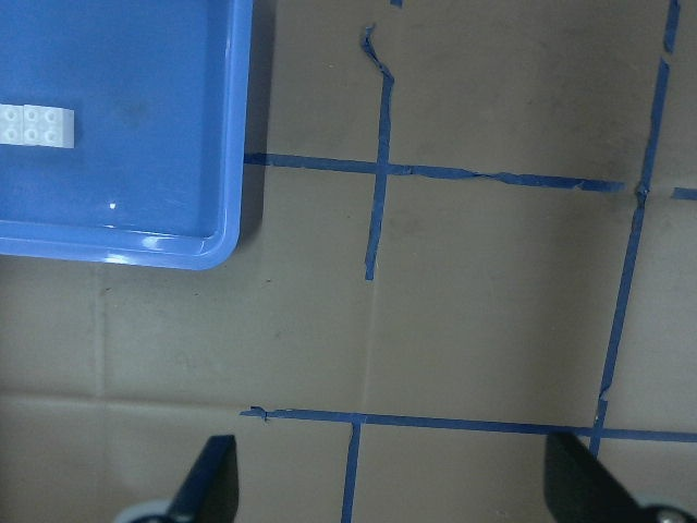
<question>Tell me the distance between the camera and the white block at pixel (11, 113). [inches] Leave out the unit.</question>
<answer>16.2</answer>
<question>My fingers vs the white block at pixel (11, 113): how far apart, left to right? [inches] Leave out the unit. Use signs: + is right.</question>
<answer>-11.5</answer>
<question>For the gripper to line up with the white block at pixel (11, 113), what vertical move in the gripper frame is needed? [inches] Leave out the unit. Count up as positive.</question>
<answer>5.9</answer>
